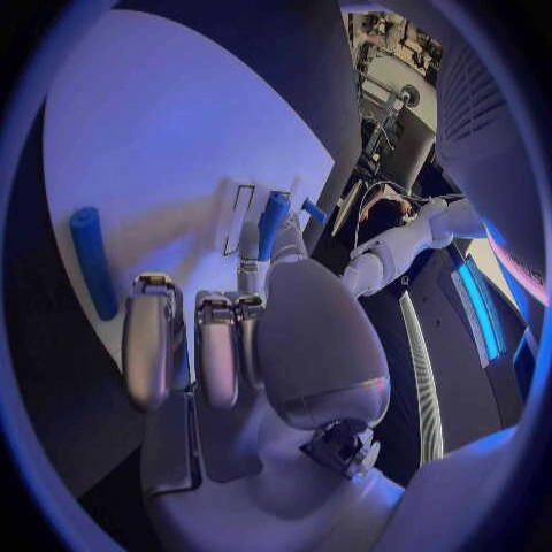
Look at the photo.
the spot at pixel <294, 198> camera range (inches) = 8
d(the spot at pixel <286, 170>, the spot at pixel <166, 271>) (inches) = 6
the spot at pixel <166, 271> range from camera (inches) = 4
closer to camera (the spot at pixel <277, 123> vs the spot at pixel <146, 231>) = spot at pixel <146, 231>
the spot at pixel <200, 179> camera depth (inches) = 3
